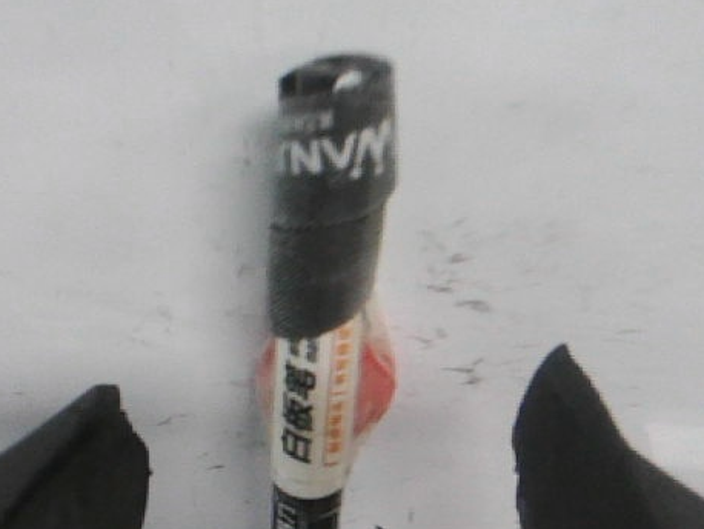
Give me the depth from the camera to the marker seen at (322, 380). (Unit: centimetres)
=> Its depth is about 13.8 centimetres.
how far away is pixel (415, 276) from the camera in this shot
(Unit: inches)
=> The camera is 6.1 inches from pixel (415, 276).
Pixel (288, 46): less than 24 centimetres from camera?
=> Yes
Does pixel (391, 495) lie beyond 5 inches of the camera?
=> Yes
